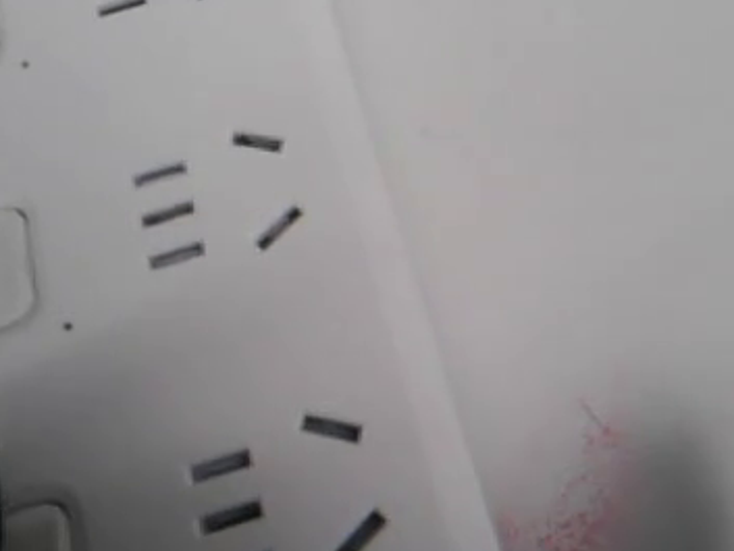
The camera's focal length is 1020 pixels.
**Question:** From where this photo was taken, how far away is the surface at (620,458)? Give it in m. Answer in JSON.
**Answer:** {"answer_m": 0.142}

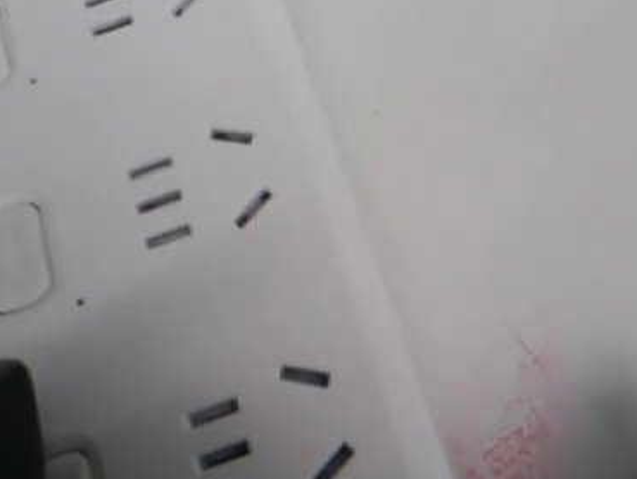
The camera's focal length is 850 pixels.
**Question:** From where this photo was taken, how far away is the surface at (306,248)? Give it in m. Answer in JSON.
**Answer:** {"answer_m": 0.128}

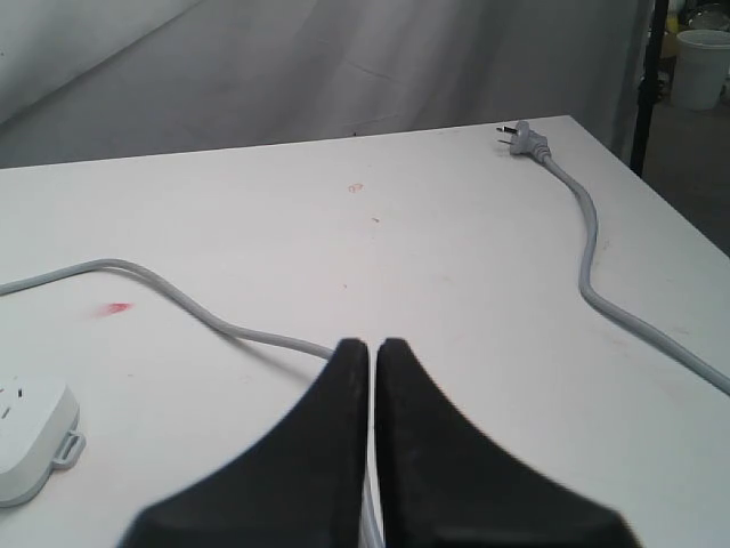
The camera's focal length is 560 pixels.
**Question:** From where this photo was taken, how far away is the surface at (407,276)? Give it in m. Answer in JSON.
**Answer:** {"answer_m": 0.437}

